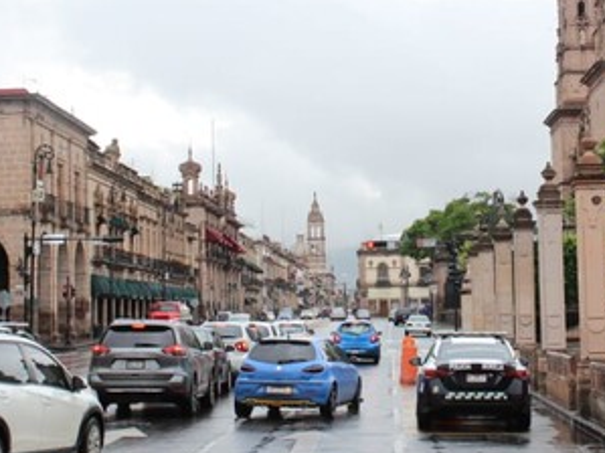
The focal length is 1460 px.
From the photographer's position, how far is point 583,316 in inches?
1050

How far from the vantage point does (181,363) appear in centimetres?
2602

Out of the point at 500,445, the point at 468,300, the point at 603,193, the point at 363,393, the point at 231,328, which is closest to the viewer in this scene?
the point at 500,445

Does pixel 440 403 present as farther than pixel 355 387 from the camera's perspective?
No

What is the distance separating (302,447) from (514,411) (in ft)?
14.7

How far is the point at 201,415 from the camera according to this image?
86.7 ft

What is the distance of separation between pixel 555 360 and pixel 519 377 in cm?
603

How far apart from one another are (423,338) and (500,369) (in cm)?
2649

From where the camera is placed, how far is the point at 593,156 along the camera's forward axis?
26262mm

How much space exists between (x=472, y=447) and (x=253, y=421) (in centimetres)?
554

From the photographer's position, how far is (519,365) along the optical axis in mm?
23584

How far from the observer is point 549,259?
31.5m

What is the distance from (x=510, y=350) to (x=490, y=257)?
84.6ft

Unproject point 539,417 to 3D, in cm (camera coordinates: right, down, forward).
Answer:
(428, 345, 2630)

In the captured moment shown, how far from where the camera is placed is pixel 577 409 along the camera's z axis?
1006 inches

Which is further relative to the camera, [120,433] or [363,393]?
[363,393]

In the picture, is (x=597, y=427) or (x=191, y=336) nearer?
(x=597, y=427)

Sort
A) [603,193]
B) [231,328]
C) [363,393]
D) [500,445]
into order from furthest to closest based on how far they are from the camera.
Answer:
[231,328] > [363,393] > [603,193] > [500,445]

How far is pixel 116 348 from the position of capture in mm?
26308

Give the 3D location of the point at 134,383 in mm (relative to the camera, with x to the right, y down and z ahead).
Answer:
(-2912, 2722, 25860)

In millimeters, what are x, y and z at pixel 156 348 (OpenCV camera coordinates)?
(-2571, 2162, 26258)

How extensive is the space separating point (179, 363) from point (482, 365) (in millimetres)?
5715

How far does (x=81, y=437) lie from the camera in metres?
16.9
